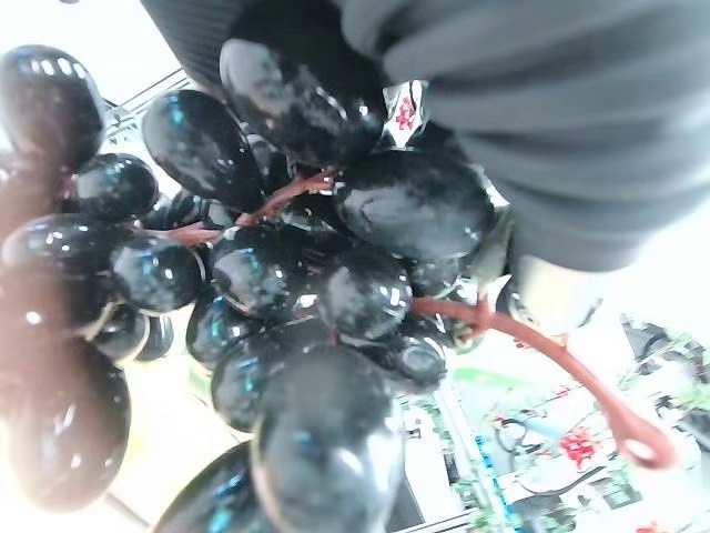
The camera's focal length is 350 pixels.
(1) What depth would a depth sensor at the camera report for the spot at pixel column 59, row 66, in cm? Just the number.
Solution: 8.3
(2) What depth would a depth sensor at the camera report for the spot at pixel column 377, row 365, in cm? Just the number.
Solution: 8.9
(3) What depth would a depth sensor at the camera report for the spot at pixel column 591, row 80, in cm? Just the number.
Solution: 4.5
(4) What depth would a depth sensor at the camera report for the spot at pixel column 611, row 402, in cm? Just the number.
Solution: 7.6
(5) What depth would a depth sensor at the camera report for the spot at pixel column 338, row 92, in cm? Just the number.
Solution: 7.5
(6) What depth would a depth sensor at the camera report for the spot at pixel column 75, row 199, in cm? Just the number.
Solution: 9.3
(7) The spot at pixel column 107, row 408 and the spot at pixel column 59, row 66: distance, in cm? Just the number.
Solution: 8.5
